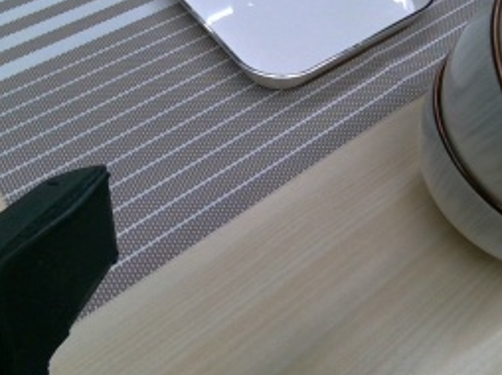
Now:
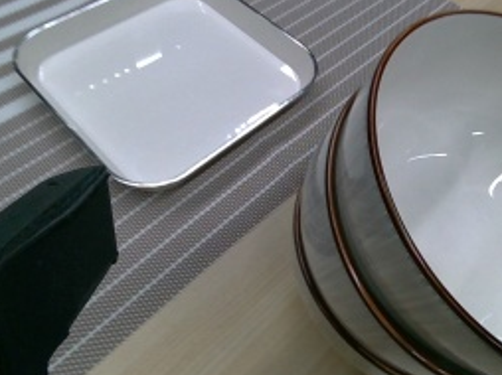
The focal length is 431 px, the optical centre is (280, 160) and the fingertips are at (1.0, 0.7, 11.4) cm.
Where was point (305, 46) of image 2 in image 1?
out of view
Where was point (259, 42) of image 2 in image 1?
out of view
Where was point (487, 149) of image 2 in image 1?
out of view
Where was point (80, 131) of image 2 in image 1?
[211, 30]
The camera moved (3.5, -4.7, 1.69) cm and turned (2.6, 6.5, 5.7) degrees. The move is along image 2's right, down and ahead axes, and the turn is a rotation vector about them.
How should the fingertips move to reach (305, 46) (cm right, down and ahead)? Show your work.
In image 1: out of view, so can't triangulate
Depth by eye ~ 29.2 cm
Right of the camera = (x - centre x) * depth / focal length = (305 - 280) * 29.2 / 431 = 1.7 cm
Down from the camera = (y - centre y) * depth / focal length = (46 - 160) * 29.2 / 431 = -7.7 cm
From the fingertips = (right, down, depth) - fingertips = (1.7, -7.7, 29.2) - (1.0, 0.7, 11.4) = (0.7, -8.4, 17.8) cm
Between the fingers? no
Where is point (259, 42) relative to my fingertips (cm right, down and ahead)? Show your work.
In image 1: out of view, so can't triangulate
Depth by eye ~ 31.2 cm
Right of the camera = (x - centre x) * depth / focal length = (259 - 280) * 31.2 / 431 = -1.5 cm
Down from the camera = (y - centre y) * depth / focal length = (42 - 160) * 31.2 / 431 = -8.5 cm
From the fingertips = (right, down, depth) - fingertips = (-1.5, -8.5, 31.2) - (1.0, 0.7, 11.4) = (-2.5, -9.2, 19.8) cm
Between the fingers? no
